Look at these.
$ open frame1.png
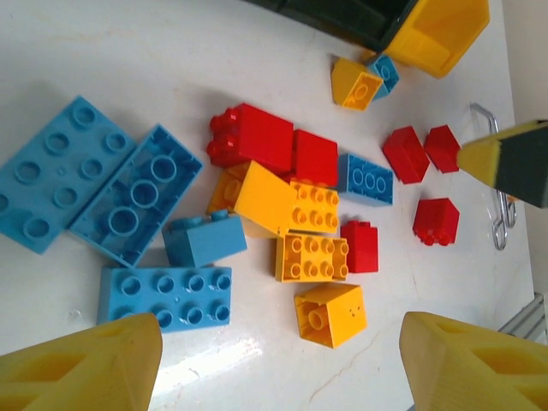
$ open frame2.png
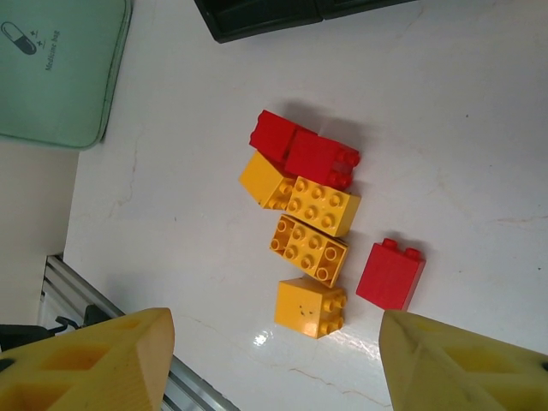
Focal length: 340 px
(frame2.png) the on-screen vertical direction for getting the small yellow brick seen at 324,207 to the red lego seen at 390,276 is down
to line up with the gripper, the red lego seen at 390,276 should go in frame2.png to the left.
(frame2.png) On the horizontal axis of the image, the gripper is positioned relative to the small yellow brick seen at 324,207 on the left.
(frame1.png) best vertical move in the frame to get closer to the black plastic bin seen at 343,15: up
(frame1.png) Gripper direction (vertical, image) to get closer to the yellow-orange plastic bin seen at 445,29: up.
